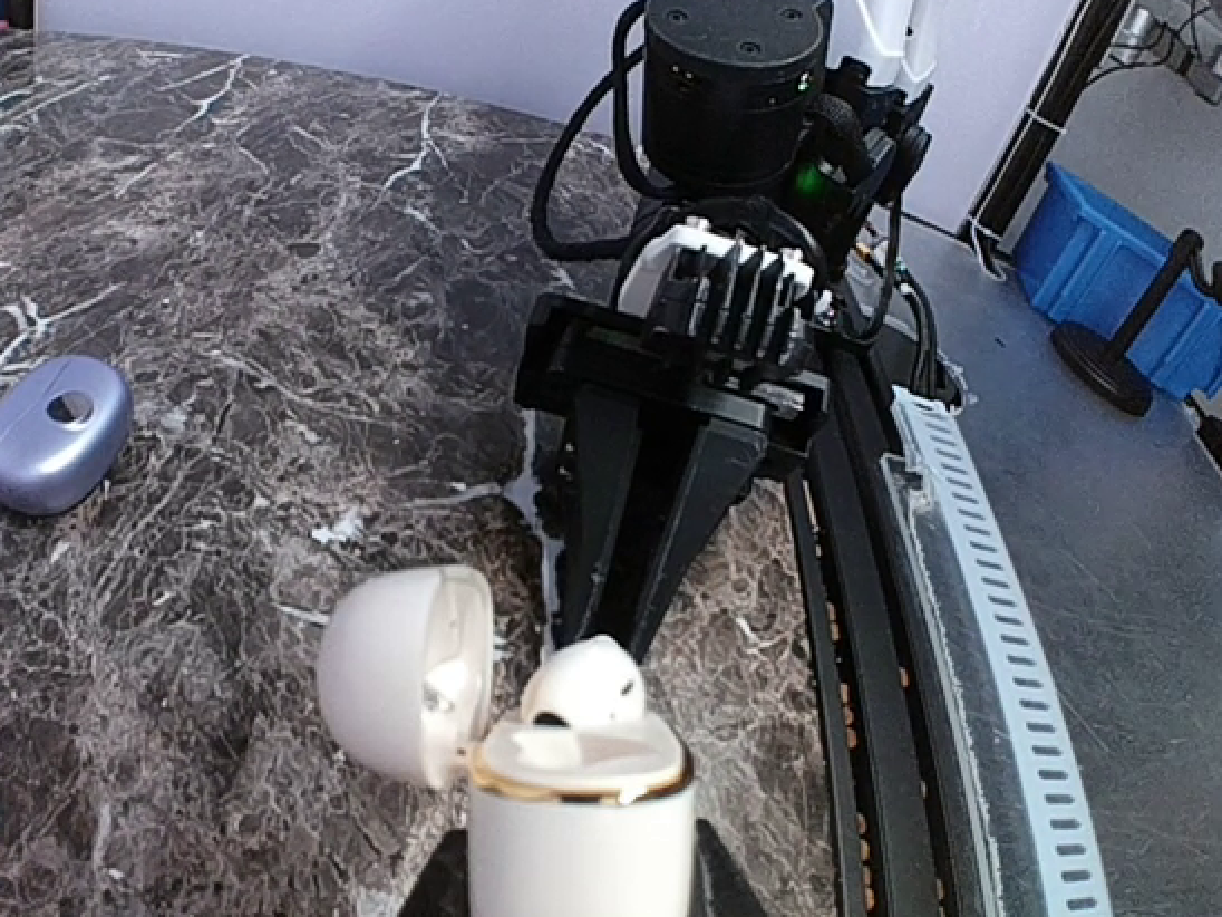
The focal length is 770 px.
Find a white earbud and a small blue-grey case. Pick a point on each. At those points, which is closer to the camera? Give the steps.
White earbud: pixel (587, 683), depth ≈ 9.1 cm
Small blue-grey case: pixel (52, 438), depth ≈ 20.4 cm
Depths: 9.1 < 20.4
Closer: white earbud
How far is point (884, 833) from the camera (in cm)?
21.1
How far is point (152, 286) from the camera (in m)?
0.31
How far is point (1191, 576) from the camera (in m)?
0.37
